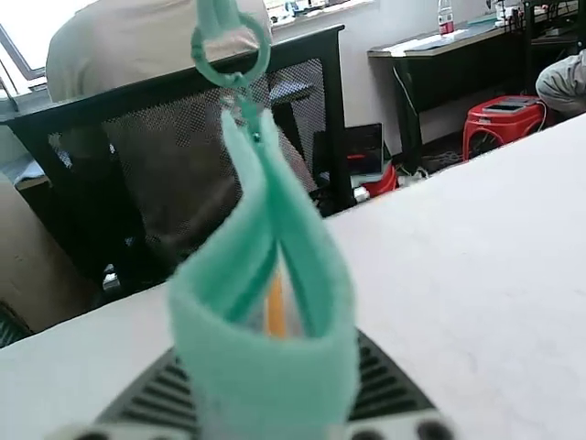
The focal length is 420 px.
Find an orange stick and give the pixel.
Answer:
(276,311)

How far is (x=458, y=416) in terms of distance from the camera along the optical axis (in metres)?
0.218

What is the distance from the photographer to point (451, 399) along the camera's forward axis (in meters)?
0.225

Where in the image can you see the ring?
(232, 47)
